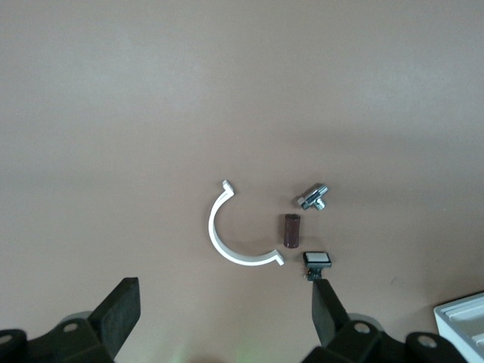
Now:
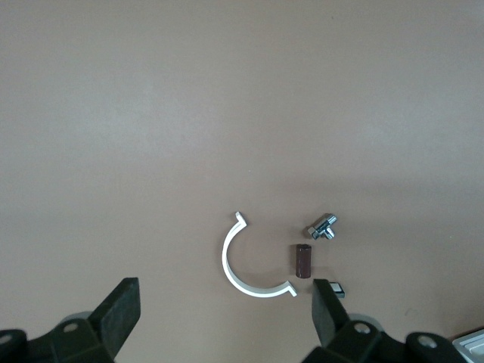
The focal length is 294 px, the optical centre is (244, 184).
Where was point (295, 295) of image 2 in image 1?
[282, 263]
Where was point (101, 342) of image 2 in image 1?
on the gripper
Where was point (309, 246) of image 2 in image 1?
[298, 217]
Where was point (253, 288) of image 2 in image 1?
[241, 256]
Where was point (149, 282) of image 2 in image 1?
[136, 248]
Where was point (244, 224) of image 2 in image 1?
[231, 194]
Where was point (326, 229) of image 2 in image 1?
[316, 200]
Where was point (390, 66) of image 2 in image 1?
[398, 20]
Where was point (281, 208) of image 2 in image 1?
[271, 177]
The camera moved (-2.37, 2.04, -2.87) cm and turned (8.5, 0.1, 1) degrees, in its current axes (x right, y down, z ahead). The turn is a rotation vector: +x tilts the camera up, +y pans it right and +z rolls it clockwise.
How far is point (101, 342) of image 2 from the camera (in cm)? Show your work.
In image 1: it moves with the camera, so can't triangulate
Estimated depth ≈ 11.7 cm
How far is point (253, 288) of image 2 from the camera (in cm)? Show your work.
In image 1: (241, 256)
Lens distortion: small
With the camera's turn undone = (241, 256) rotated by (-8.5, -0.1, -1) degrees = (242, 304)
Parallax in y = 304 - 288 = 16 px
Pixels from centre = 304 - 184 = 120 px
Depth = (focal length · move down - pixels from centre · move ahead) / parallax = (294 · 2.04 - 120 · (-2.87)) / 16 = (599.76 - (-344.4)) / 16 = 944.16 / 16 = 59.0 cm
